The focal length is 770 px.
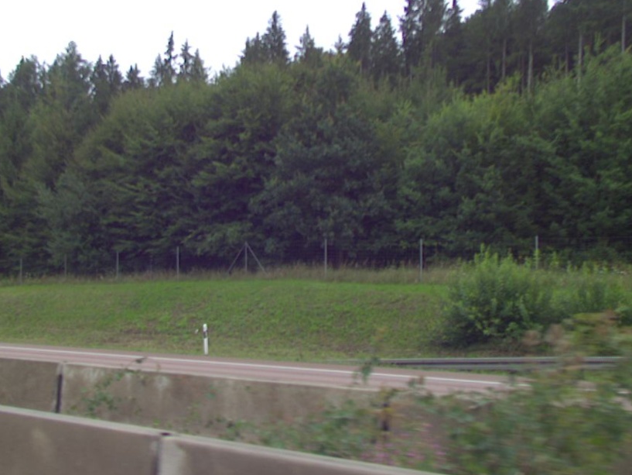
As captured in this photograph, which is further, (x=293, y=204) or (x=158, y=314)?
(x=293, y=204)

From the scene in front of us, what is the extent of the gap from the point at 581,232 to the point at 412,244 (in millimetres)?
7397

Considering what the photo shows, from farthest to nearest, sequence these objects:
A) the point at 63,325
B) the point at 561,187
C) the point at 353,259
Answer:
1. the point at 353,259
2. the point at 63,325
3. the point at 561,187

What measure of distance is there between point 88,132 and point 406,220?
78.8ft

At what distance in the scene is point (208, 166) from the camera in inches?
1714

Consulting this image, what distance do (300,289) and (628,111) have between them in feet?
49.0

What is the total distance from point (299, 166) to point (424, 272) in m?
9.80

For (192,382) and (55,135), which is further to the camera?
(55,135)

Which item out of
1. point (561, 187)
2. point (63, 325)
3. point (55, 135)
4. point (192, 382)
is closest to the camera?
point (192, 382)

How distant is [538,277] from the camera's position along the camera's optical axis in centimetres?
2637

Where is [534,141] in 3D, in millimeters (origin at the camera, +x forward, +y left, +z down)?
(35790, -9408, -4050)

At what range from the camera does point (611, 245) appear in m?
35.5

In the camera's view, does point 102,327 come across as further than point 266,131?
No

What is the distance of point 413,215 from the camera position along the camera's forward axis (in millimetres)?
39052

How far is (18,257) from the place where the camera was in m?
55.4

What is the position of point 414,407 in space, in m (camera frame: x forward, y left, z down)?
(11.73, -1.44, 2.46)

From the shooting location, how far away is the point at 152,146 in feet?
149

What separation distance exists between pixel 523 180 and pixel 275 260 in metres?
13.4

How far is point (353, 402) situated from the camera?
1221 centimetres

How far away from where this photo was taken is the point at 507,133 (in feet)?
127

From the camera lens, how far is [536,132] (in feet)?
114

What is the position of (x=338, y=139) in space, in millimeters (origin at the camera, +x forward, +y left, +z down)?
(38607, -988, -4632)

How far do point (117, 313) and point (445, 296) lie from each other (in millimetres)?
17022
